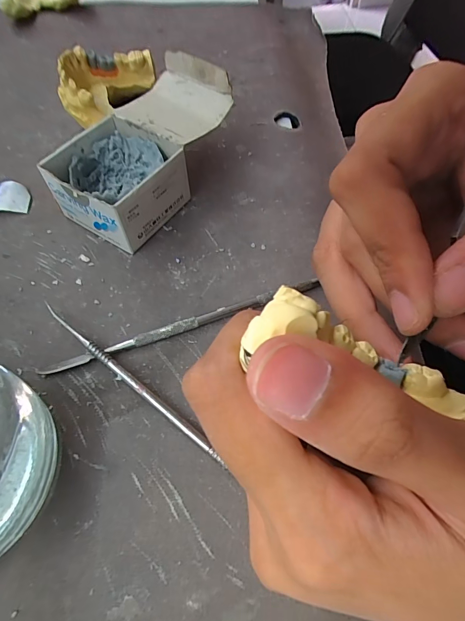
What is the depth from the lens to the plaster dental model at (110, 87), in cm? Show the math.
Edges: (58, 84), (154, 84)
Actual size across the view ≈ 6.5 cm
Size in pixels = 154 - 58 = 96 px
Focal length ≈ 360 px
Depth = focal length × actual size / size in pixels = 360 × 6.5 / 96 = 24.4 cm
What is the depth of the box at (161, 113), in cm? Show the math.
Edges: (65, 216), (227, 75)
Actual size across the view ≈ 12.2 cm
Size in pixels = √((227 - 65)² + (216 - 75)²) = 215 px
Depth = focal length × actual size / size in pixels = 360 × 12.2 / 215 = 20.4 cm
